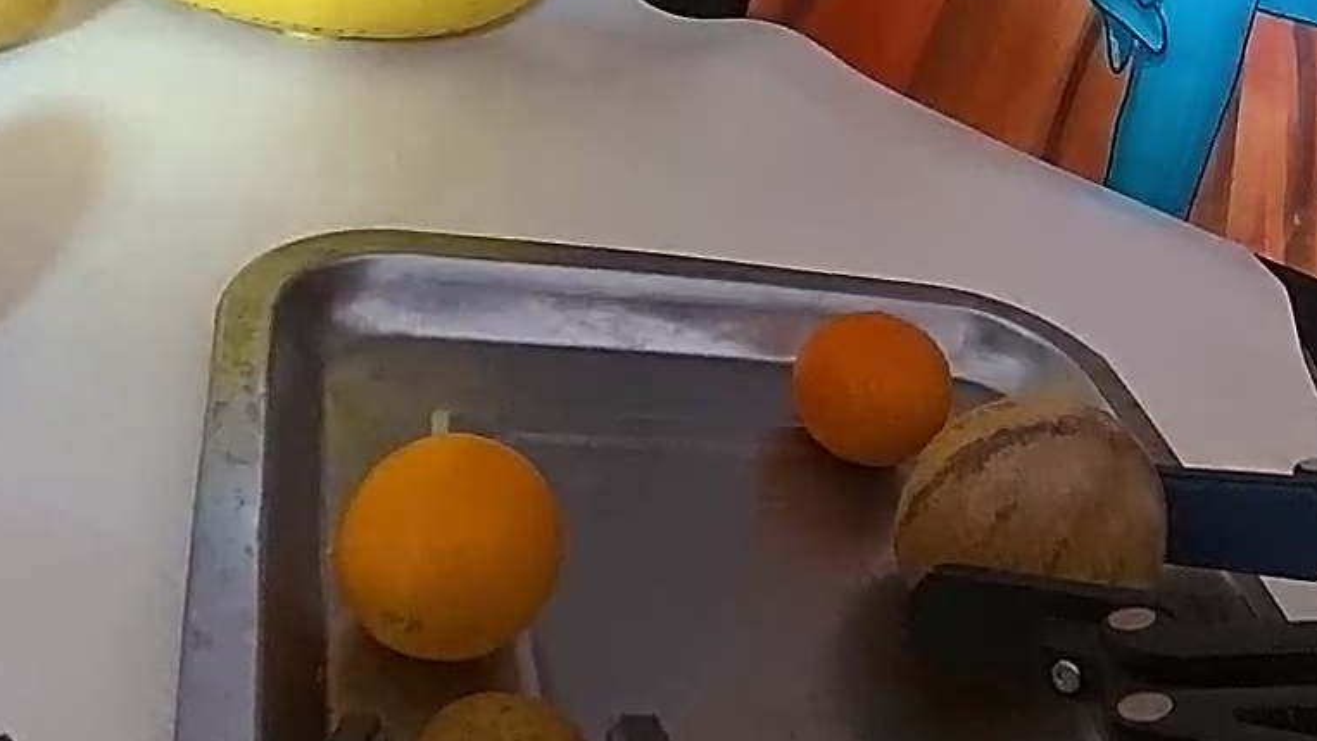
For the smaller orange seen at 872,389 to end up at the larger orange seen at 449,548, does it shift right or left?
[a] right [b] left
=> b
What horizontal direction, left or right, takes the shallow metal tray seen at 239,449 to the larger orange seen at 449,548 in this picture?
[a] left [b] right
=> b
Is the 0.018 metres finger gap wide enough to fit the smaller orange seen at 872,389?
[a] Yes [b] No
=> b
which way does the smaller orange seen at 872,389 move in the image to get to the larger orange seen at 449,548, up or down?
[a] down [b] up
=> a
